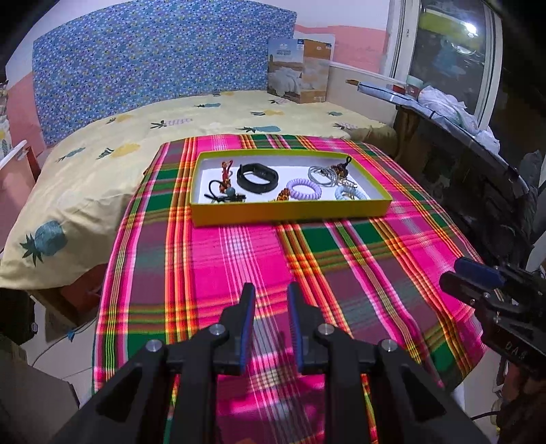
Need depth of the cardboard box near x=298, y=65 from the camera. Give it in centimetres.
108.4 cm
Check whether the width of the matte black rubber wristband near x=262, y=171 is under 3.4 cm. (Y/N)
N
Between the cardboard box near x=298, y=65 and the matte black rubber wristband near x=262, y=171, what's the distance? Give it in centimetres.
132.5 cm
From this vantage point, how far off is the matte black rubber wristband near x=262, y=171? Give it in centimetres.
31.6 cm
